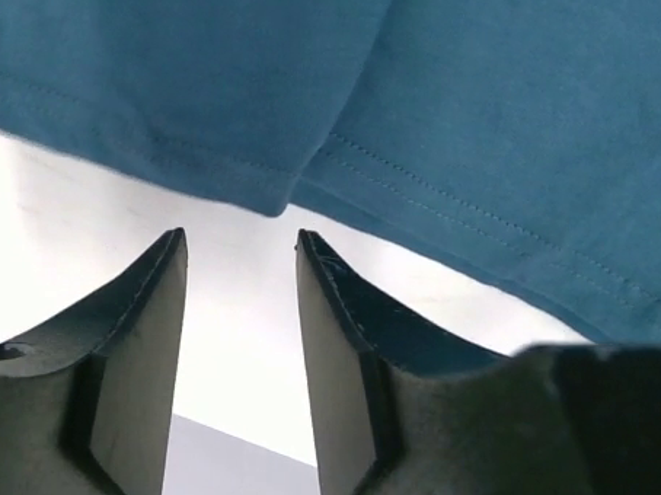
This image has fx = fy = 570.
**Question:** To get my fingers lined up with the point at pixel column 229, row 181, which way and how far do I move sideways? [m]
**Answer:** 0.004m left.

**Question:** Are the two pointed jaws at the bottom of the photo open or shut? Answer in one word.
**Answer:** Open

**Question:** Robot, how far forward along the tool axis is the point at pixel column 229, row 181 from your fingertips? [m]
**Answer:** Around 0.025m.

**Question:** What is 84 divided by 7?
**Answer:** 12

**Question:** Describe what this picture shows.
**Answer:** Two gripper fingers are held apart near the stitched edges of a teal piece of fabric lying on a white surface.

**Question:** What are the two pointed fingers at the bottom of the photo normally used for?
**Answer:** Gripping and picking things up

